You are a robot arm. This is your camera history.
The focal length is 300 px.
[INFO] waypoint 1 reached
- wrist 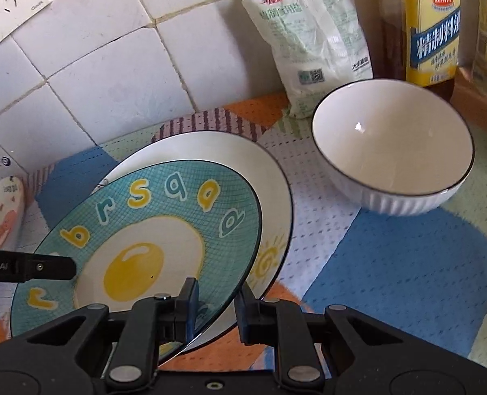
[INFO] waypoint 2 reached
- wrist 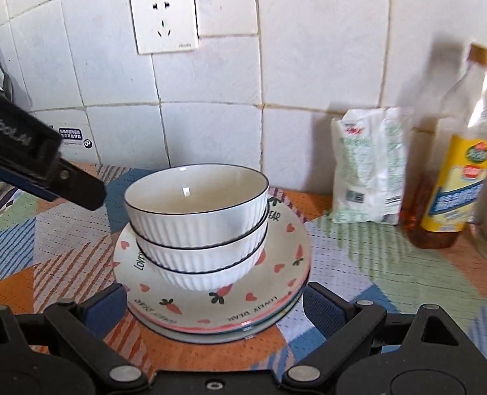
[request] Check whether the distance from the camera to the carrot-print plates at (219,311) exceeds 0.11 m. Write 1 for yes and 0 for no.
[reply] 1
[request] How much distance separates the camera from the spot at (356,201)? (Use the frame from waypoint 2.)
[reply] 0.348 m
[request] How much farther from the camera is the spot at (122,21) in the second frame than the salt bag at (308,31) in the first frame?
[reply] 0.113 m
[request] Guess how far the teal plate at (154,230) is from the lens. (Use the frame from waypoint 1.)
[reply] 0.203 m
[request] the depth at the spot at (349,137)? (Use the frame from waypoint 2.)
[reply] 0.330 m
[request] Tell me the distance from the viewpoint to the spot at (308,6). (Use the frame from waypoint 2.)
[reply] 0.286 m
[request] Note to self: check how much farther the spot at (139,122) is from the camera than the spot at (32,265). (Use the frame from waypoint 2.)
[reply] 0.116 m
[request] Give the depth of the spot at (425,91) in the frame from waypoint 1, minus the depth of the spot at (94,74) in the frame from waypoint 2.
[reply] -0.206 m
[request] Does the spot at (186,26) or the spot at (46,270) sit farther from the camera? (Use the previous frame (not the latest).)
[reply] the spot at (186,26)
